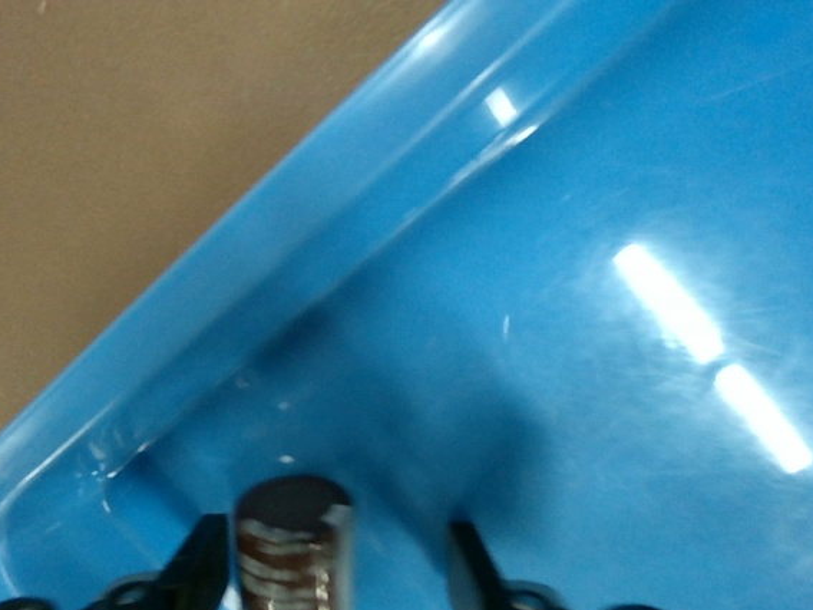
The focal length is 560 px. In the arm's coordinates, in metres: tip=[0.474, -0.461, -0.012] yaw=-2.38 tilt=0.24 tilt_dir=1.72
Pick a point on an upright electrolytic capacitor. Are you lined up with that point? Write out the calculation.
Upright electrolytic capacitor: at (294, 597)
Going straight down, the gripper lands at: (336, 560)
Error right in the image ≈ -0.002 m
Error up in the image ≈ 0.016 m (as if seen from straight overhead; perspective puts the point's pixel below the landing spot)
Image right, in the arm's axes = (cos(yaw), sin(yaw)) = (cos(-2.38), sin(-2.38)) = (-0.724, -0.690)
Image up, in the arm's axes = (-sin(yaw), cos(yaw)) = (0.690, -0.724)
Move = error right · image right + error up · image up = -0.002 · (-0.724, -0.690) + 0.016 · (0.690, -0.724) = (0.012, -0.010) m
Target = tip + move = (0.474, -0.461) + (0.012, -0.010) = (0.486, -0.471) m
Distance to move = √(0.012² + (-0.010)²) = 0.016 m
Lined up (within 0.02 m)? 0.016 < 0.02, so yes
